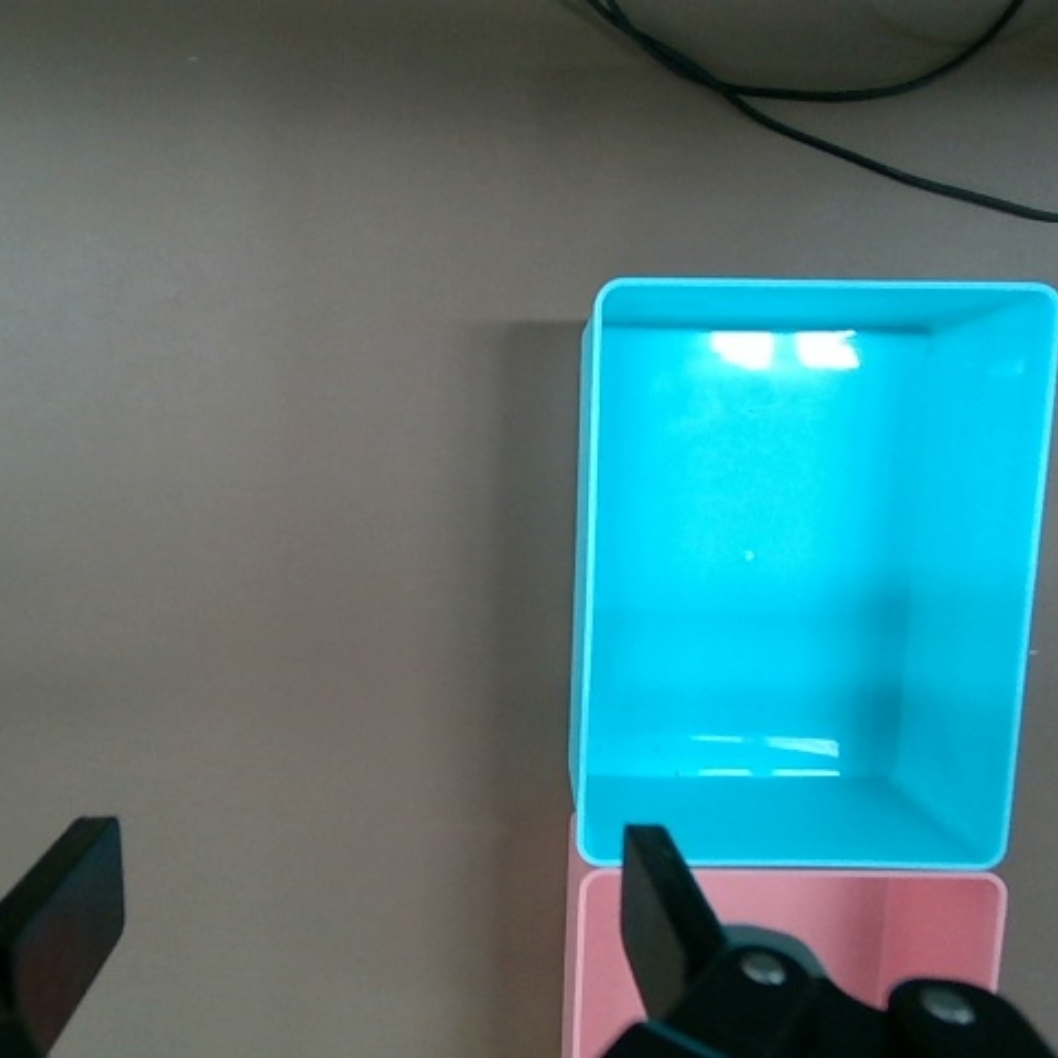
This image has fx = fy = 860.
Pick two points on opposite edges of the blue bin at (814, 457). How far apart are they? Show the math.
True size: about 24.2 cm
Edges: (578, 566), (1034, 582)
Size in the image = sqrt((1034 - 578)^2 + (582 - 566)^2) = 456 px
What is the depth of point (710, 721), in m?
0.57
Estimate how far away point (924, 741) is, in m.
0.54
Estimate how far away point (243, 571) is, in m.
0.56
